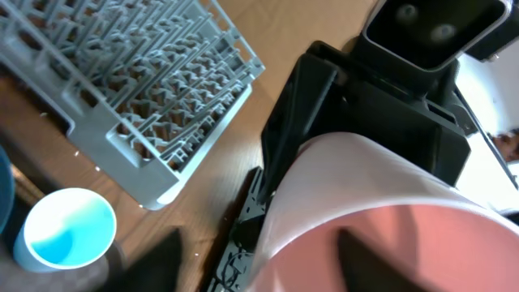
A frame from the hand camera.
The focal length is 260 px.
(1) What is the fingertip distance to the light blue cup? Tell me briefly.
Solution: About 31.2 cm.
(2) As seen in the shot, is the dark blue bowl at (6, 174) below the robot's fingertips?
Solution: No.
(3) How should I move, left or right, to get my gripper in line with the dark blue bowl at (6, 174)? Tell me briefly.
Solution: That's left.
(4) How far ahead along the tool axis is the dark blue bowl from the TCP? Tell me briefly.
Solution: 15.2 cm more.
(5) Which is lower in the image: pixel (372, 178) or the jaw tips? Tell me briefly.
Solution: In the image, the jaw tips appear lower than pixel (372, 178).
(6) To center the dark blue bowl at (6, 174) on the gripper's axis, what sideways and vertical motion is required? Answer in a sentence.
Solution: Move the gripper 25.7 cm to the left and 6.9 cm down.
